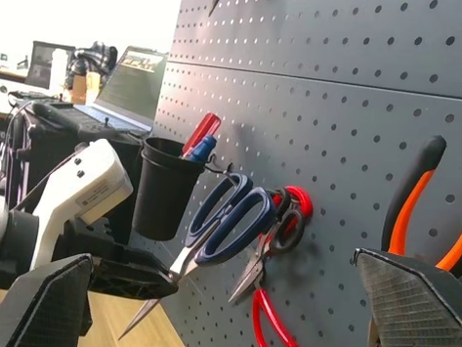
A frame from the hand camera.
the scissors is the destination; in depth from the camera, the black cup goes closer
Considering only the image's vertical axis, the way the black cup lies from the scissors is up.
